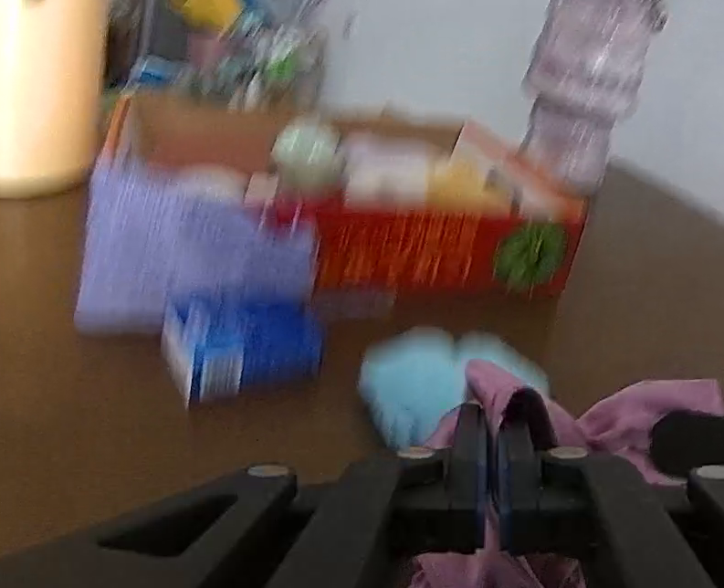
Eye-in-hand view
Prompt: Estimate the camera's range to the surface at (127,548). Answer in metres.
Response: About 0.077 metres

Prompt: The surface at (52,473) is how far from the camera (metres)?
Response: About 0.270 metres

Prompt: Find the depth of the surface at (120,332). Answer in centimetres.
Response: About 37.2 centimetres

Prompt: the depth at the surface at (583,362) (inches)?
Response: About 16.5 inches

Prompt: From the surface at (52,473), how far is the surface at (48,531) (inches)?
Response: About 1.3 inches

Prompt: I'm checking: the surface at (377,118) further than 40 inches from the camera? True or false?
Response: False

